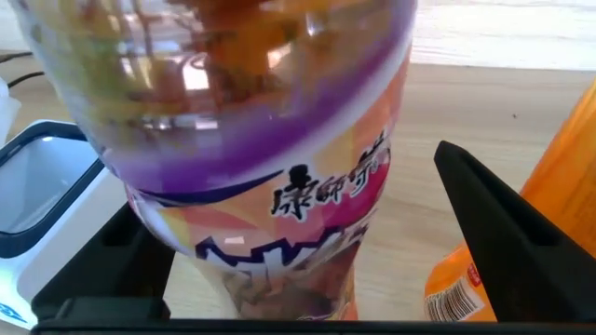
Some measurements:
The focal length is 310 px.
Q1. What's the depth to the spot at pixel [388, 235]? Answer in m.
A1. 0.202 m

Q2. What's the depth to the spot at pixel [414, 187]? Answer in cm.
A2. 22.8 cm

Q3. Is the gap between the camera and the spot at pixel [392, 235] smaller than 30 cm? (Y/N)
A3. Y

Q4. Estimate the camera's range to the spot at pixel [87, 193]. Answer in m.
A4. 0.168 m

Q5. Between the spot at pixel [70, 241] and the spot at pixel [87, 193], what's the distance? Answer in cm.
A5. 2.6 cm

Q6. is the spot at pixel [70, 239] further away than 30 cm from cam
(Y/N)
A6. N

